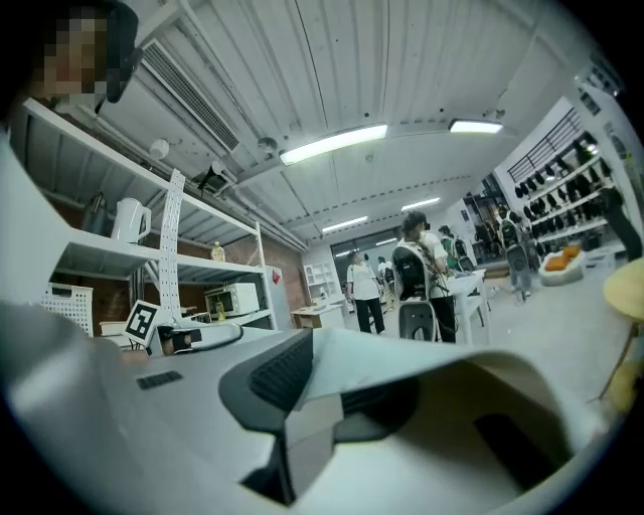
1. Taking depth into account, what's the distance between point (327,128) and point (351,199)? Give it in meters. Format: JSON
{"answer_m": 2.03}
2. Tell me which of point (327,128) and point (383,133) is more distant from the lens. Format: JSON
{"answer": "point (327,128)"}
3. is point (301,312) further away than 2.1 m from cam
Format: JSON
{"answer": true}
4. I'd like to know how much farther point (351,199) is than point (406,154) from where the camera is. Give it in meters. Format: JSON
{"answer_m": 1.28}
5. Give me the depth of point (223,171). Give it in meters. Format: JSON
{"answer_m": 1.50}
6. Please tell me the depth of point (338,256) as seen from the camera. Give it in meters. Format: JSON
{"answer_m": 4.62}
